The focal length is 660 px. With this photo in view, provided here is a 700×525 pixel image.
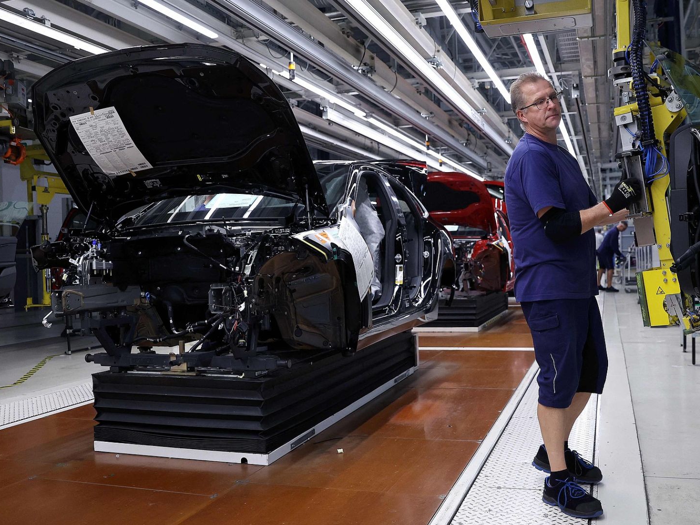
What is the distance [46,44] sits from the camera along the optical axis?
7744 millimetres

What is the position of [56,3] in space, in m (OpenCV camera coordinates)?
(-2.66, -2.35, 6.08)

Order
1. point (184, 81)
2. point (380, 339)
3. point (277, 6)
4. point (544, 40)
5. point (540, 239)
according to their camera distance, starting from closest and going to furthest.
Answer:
point (540, 239), point (184, 81), point (380, 339), point (277, 6), point (544, 40)

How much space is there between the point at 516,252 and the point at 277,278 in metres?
1.28

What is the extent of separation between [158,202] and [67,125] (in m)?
0.85

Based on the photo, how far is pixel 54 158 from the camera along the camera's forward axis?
3.68 meters

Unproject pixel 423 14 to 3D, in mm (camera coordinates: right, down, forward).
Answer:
(846, -2840, 7546)

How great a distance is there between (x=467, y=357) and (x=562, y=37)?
14.6 feet

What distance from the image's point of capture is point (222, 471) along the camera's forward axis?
3.20 meters

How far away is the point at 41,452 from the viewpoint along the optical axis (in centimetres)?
364

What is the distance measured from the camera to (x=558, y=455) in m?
2.56

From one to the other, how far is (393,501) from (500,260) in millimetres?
6787

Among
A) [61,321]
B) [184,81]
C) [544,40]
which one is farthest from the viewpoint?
[61,321]

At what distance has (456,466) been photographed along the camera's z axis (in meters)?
3.10

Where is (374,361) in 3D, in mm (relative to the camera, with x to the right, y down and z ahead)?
(174, 694, 4630)

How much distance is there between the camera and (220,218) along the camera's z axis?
3.93 metres

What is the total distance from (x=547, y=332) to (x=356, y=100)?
8121 millimetres

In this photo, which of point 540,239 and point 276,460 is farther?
point 276,460

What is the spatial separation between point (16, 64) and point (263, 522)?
7126mm

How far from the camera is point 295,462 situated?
331 centimetres

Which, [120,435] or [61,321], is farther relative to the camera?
[61,321]

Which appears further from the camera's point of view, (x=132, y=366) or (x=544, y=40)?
(x=544, y=40)

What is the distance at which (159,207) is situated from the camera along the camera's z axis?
13.9 ft
